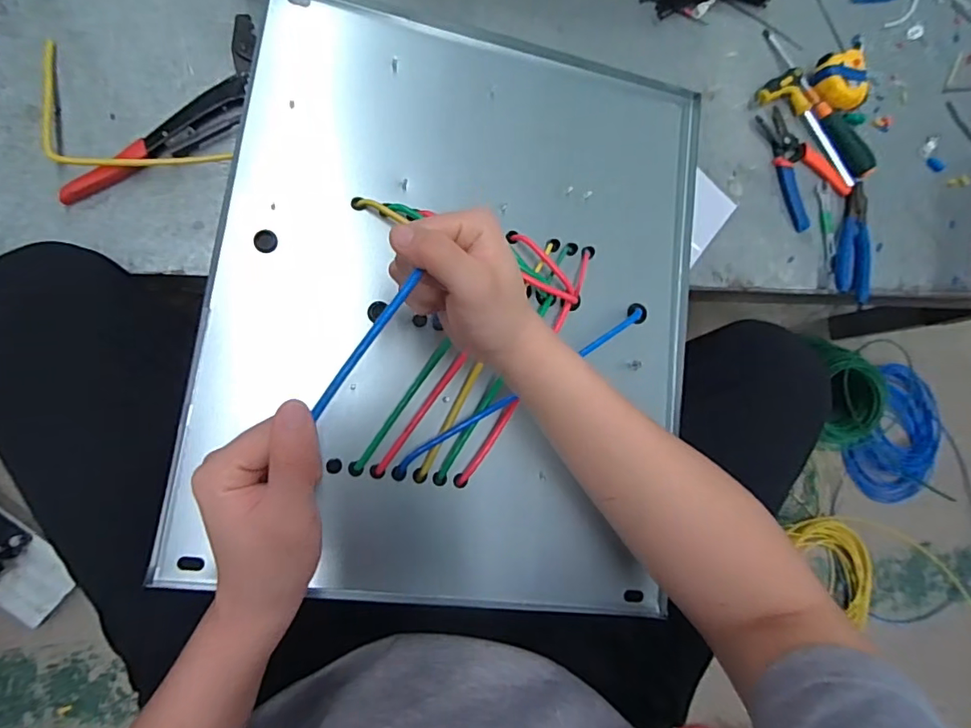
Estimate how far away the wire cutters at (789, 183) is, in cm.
66.4
